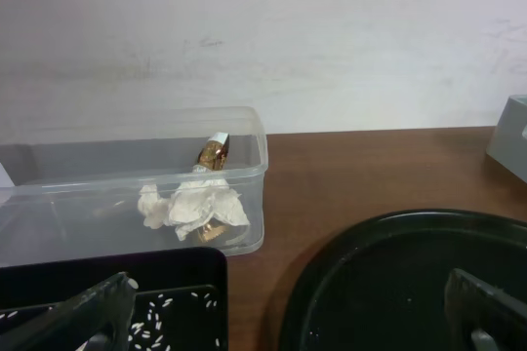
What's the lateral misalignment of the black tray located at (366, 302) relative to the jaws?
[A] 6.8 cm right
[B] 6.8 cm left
[A] 6.8 cm right
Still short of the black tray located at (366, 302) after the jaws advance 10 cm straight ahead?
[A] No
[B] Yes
[B] Yes
